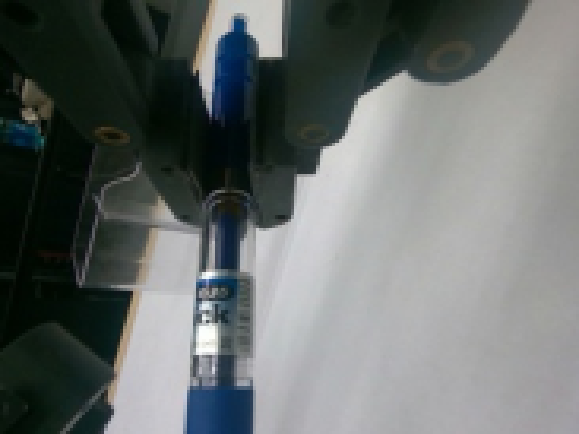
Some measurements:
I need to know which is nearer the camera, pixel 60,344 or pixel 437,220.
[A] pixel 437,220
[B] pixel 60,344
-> B
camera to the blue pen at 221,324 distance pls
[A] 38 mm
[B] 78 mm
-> B
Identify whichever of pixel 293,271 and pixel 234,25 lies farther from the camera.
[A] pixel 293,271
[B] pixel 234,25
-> A
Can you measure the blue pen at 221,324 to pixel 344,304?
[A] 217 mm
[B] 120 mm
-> B
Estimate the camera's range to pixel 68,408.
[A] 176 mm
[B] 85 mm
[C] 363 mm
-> B
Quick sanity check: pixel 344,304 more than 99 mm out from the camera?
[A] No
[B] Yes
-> B
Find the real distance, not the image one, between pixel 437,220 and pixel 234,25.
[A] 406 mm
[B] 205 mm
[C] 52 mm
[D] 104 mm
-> D
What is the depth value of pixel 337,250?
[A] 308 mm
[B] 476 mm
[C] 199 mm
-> C
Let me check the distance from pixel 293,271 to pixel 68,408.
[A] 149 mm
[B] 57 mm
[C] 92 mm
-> A
